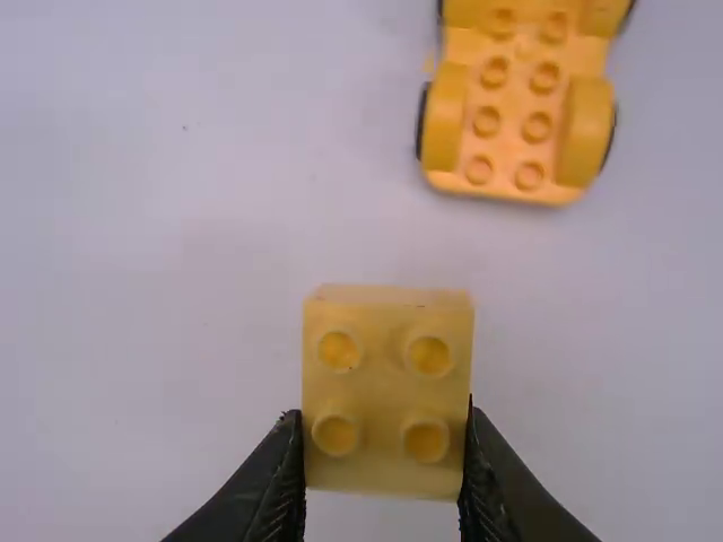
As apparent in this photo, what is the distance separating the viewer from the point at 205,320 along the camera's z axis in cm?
18.9

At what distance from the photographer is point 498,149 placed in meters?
0.15

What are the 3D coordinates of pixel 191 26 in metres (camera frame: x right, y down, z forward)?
(-0.076, -0.106, 0.185)

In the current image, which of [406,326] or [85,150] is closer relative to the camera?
[406,326]

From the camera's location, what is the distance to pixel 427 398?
8.7 centimetres

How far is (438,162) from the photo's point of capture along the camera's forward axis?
0.15 m

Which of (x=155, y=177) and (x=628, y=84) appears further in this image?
(x=155, y=177)

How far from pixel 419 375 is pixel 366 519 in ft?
0.41

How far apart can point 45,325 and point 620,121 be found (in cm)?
25.8

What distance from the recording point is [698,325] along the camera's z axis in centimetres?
15.5

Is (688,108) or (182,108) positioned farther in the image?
(182,108)

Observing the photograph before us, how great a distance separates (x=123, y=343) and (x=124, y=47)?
0.428 feet

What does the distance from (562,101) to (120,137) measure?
0.590ft

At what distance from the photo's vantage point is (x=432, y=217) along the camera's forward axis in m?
0.17

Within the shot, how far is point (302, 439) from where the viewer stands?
90mm

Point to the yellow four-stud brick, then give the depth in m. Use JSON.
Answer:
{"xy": [384, 390], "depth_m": 0.087}

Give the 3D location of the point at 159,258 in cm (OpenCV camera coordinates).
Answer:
(-9.2, -0.8, 19.1)

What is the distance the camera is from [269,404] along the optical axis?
0.18m
